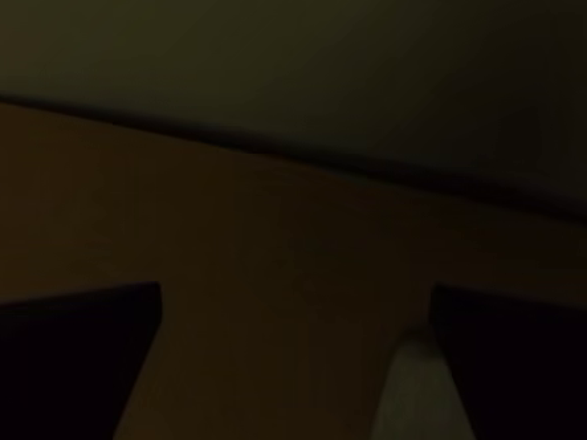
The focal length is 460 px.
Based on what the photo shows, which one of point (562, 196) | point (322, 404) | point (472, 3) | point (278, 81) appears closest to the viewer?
point (472, 3)

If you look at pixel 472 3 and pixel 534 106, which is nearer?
pixel 472 3

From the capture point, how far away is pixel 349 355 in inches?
8.63

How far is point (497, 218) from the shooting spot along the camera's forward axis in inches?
10.42

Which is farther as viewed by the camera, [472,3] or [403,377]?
[403,377]

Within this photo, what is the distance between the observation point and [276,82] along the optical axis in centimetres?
24.1

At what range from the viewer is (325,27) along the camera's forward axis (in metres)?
0.204

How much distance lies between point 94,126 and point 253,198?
110 mm

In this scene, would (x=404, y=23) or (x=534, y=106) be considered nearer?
(x=404, y=23)

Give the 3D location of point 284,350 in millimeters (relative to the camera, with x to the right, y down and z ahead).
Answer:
(-4, 64, 217)

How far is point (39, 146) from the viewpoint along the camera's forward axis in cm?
24.8

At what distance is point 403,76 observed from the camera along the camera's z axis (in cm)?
22.4

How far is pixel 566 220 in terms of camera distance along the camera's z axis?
273 mm

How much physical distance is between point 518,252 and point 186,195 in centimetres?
19.8

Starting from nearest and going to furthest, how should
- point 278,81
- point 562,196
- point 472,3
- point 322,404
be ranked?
1. point 472,3
2. point 322,404
3. point 278,81
4. point 562,196

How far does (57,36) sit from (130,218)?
116 millimetres

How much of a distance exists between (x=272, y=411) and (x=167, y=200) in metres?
0.123

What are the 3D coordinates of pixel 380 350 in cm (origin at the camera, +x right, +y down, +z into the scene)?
(4.4, 6.6, 22.2)

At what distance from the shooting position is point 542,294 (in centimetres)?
24.5

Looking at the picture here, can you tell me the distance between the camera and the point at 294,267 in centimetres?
23.6

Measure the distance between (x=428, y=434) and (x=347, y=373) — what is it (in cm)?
5.3

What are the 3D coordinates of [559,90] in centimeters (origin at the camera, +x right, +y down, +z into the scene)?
(14.4, -6.7, 21.0)

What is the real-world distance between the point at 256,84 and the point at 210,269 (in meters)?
0.103
